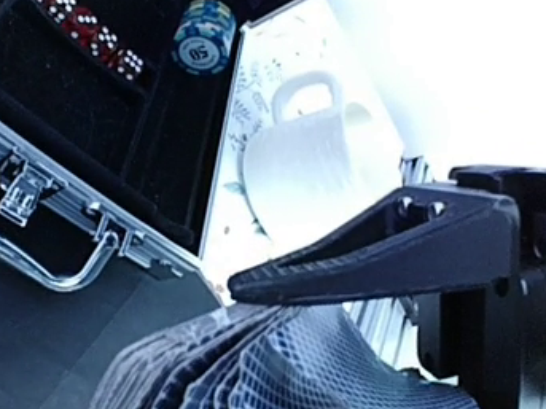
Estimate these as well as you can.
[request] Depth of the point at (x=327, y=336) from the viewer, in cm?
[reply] 14.6 cm
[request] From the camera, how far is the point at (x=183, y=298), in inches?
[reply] 11.9 in
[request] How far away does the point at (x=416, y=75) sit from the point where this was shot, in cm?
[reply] 74.2 cm
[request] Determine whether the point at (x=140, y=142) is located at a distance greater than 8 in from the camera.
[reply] Yep
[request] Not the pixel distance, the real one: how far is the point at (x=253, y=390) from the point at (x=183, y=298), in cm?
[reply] 19.3 cm
